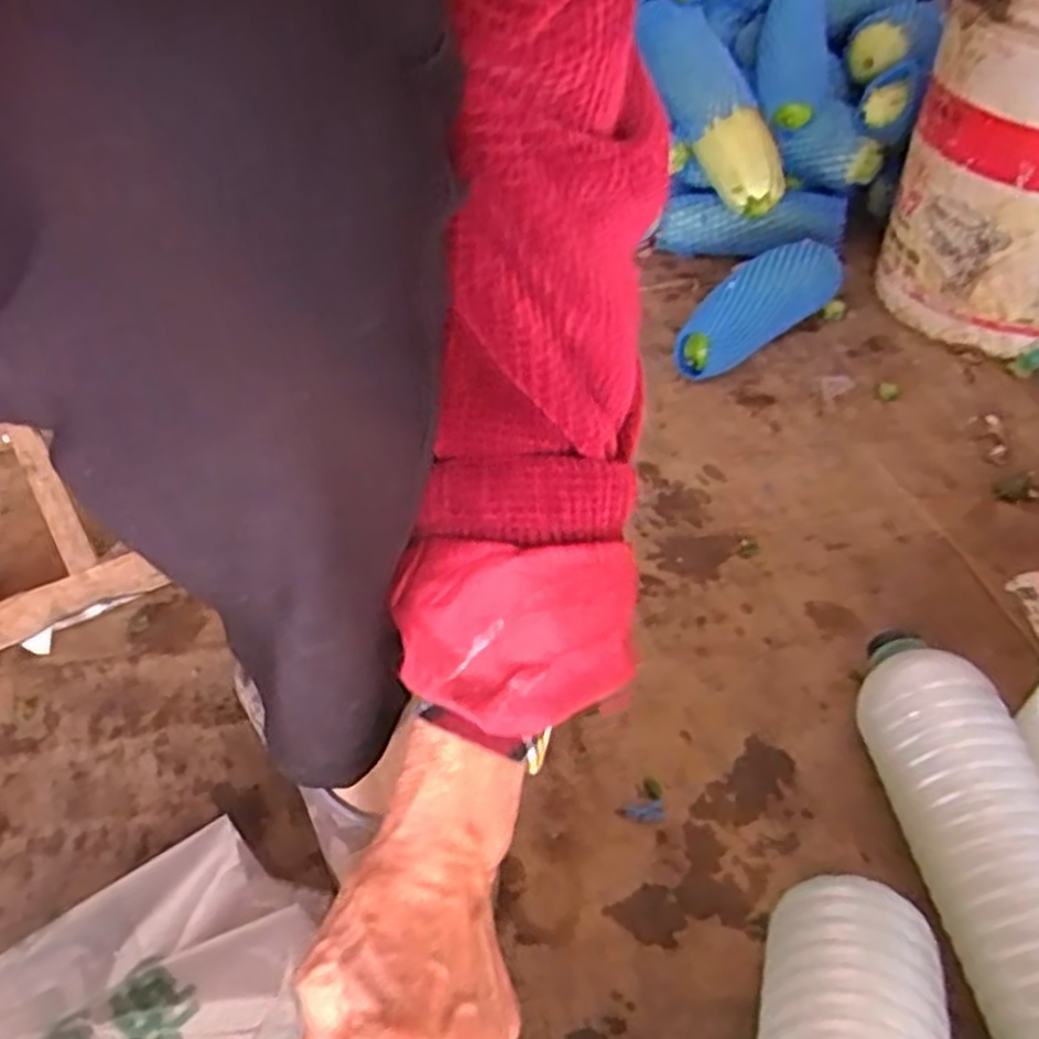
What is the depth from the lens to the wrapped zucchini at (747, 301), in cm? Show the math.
Edges: (673, 363), (839, 254)
True size parallel to the image plane ~ 17.3 cm
Apparent size = sqrt((839 - 673)**2 + (363 - 254)**2) = 199 px
Focal length ~ 880 px
Distance from the camera = focal length * true size / apparent size = 880 * 17.3 / 199 = 76.5 cm
